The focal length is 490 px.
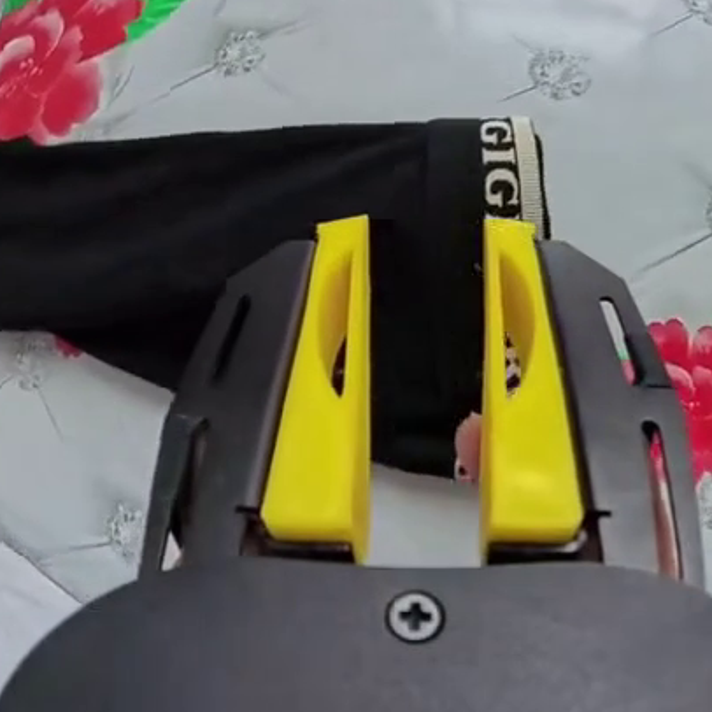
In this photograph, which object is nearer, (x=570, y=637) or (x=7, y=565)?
(x=570, y=637)

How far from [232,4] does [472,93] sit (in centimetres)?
17.5

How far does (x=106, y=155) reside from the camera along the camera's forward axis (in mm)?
260

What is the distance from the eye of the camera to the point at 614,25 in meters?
0.212

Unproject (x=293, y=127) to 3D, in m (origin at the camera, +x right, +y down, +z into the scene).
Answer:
(-0.035, -0.119, 0.238)

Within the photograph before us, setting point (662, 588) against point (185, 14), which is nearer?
point (662, 588)

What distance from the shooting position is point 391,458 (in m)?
0.228

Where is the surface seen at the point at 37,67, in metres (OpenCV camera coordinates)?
(-0.261, -0.209, 0.298)

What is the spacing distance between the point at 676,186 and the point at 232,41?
10.82 inches

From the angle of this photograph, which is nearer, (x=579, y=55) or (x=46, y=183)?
(x=579, y=55)

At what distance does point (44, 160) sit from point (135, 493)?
0.706 feet

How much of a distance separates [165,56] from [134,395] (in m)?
0.214

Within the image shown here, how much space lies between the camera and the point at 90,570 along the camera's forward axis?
26.4 cm

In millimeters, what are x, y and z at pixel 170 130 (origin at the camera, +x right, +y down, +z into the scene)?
(-115, -130, 264)

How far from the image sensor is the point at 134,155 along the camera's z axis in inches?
10.09

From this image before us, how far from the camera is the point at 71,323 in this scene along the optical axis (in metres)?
0.265

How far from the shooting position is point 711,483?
20.1 centimetres

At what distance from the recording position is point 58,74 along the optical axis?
0.956ft

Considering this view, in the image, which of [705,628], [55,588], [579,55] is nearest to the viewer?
[705,628]

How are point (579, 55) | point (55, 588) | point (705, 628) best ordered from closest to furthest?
point (705, 628) → point (579, 55) → point (55, 588)

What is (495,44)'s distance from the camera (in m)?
0.226

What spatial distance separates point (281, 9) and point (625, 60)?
0.213 m

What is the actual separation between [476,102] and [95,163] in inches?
9.02
